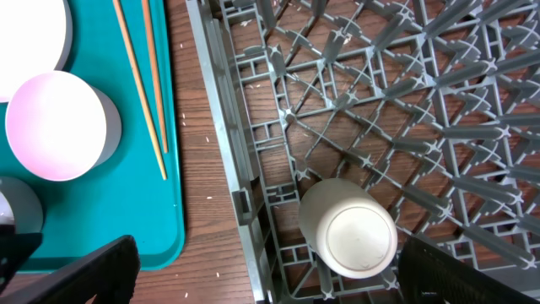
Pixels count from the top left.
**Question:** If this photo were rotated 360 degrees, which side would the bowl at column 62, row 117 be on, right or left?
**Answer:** Left.

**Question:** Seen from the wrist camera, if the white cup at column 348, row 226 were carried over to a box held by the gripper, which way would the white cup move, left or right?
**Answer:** Left.

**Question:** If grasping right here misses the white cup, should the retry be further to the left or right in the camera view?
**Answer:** Right.

